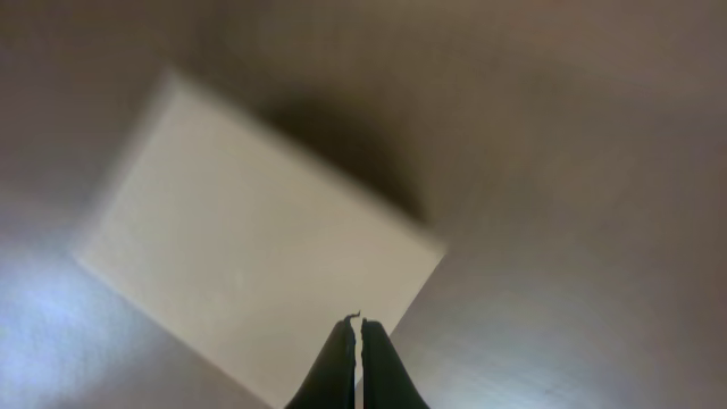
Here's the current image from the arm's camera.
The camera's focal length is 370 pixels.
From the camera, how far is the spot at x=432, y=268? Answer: From the viewpoint of this photo, the spot at x=432, y=268 is 0.212 metres away.
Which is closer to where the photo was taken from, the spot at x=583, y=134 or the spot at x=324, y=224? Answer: Between the spot at x=583, y=134 and the spot at x=324, y=224, the one closer to the camera is the spot at x=324, y=224.
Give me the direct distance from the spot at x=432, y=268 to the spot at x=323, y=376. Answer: The spot at x=432, y=268 and the spot at x=323, y=376 sit about 0.156 metres from each other.
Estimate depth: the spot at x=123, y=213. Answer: The estimated depth of the spot at x=123, y=213 from the camera is 0.232 metres.
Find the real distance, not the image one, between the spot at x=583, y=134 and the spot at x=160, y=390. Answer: A straight line from the spot at x=583, y=134 to the spot at x=160, y=390 would be 0.436 metres long.
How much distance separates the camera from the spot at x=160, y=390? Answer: From where the picture was taken, the spot at x=160, y=390 is about 0.338 metres away.
